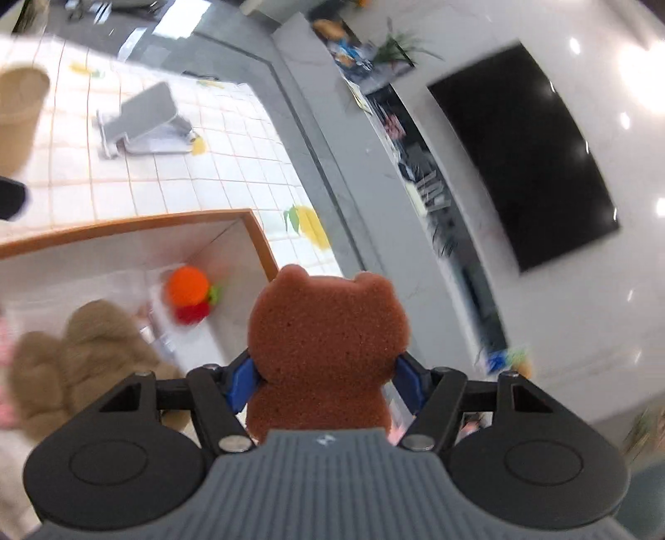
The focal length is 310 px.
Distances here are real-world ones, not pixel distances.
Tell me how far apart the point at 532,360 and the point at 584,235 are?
31.44 inches

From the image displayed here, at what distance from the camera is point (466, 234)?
64.87 inches

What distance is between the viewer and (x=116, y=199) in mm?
259

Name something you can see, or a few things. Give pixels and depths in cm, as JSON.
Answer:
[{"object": "orange-rimmed box", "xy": [200, 217], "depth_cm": 21.4}, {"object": "tan plush toy", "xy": [83, 353], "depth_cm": 13.0}, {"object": "brown bear-shaped sponge", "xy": [328, 336], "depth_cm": 12.5}]

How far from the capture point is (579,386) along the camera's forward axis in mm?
1376

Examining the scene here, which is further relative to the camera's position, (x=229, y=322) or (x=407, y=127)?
(x=407, y=127)

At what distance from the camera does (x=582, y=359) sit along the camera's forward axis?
1.355m

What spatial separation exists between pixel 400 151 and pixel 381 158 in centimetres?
25.7

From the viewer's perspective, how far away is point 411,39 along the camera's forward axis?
1499 millimetres

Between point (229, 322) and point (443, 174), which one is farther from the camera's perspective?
point (443, 174)

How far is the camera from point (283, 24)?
1683 millimetres

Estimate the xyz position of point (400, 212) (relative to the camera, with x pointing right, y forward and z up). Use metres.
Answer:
(0.374, 1.568, 0.346)

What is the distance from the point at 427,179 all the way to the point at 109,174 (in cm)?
169.6

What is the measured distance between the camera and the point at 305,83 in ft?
5.547

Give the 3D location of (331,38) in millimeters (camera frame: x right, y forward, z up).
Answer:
(20, 1586, 1574)

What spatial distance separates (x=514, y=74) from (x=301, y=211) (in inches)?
63.39

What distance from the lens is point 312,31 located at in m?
1.586

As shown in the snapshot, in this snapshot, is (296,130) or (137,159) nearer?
(137,159)
